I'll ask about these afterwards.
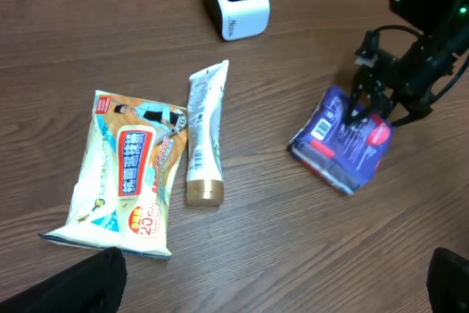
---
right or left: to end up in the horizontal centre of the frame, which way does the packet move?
right
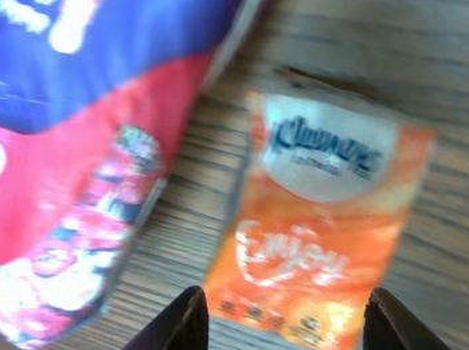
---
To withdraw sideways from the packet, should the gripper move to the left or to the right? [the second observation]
left
